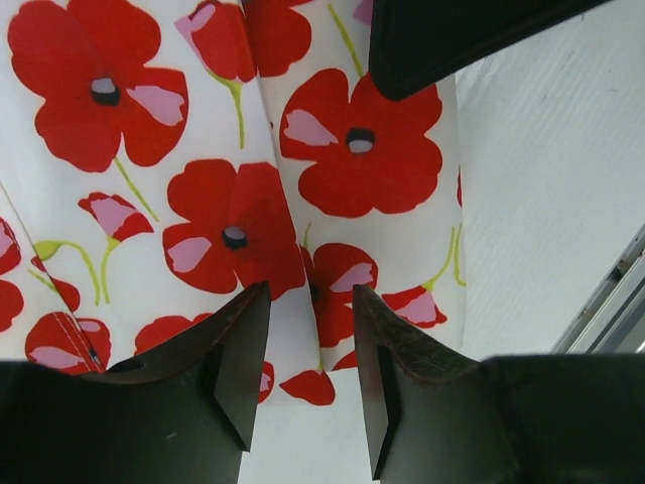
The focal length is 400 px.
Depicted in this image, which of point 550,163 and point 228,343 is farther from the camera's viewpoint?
point 550,163

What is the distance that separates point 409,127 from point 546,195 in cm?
7.1

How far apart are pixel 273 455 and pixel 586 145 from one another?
0.217 meters

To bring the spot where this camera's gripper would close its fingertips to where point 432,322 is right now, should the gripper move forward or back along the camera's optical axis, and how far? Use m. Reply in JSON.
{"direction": "forward", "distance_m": 0.031}

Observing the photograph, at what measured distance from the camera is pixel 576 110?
15.7 cm

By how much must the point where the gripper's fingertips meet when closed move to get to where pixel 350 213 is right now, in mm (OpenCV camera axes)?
(16, -30, 10)

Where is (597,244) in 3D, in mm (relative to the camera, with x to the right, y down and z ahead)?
(125, -1, 180)

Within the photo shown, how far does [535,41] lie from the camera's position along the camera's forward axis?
0.147 meters

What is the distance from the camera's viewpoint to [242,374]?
103 mm

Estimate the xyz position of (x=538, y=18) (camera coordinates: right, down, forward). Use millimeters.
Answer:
(42, -45, 77)

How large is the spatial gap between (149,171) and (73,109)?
3.3cm

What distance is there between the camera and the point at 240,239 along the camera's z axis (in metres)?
0.158

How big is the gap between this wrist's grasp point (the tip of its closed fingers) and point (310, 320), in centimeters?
2.8

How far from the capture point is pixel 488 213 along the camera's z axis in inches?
6.76

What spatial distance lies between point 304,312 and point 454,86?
0.355 ft

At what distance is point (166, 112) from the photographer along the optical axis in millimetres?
139

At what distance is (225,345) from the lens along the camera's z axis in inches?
3.43

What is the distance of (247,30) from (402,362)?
11.8 cm

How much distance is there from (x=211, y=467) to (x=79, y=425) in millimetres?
42

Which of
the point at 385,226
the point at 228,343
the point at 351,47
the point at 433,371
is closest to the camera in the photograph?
the point at 433,371

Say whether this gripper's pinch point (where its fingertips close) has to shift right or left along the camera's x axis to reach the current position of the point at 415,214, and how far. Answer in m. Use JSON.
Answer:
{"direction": "right", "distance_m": 0.043}

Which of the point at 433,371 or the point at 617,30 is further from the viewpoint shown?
the point at 617,30

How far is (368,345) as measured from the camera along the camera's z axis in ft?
0.308

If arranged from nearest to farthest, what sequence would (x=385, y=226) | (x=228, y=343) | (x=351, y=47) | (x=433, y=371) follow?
(x=433, y=371) < (x=228, y=343) < (x=351, y=47) < (x=385, y=226)

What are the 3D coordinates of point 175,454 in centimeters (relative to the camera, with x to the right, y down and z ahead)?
(-2.4, 3.4, 6.4)

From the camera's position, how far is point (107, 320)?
170mm

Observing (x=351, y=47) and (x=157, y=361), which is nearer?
(x=157, y=361)
